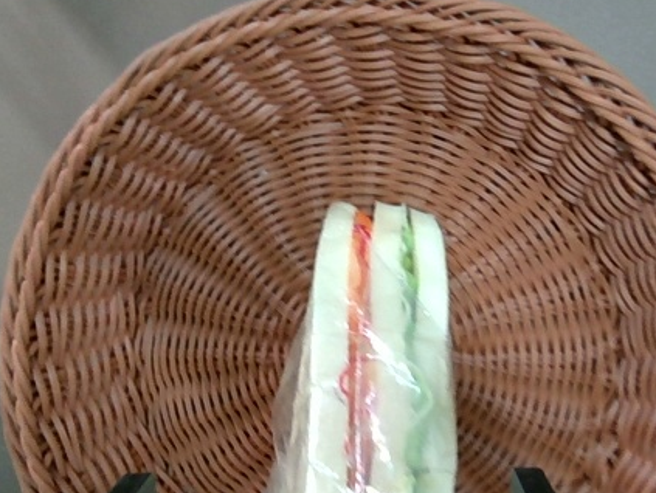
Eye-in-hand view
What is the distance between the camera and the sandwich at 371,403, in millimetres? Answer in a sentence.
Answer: Relative to the camera, the sandwich at 371,403 sits at a depth of 191mm.
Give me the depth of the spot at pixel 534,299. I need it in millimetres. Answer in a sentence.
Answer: The spot at pixel 534,299 appears at a camera distance of 256mm.
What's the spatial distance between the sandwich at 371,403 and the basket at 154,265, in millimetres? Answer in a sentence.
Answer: In the real scene, the sandwich at 371,403 and the basket at 154,265 are separated by 144mm, point to point.
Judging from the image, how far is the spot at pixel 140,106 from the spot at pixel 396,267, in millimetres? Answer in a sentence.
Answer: The vector from the spot at pixel 140,106 to the spot at pixel 396,267 has a length of 121mm.
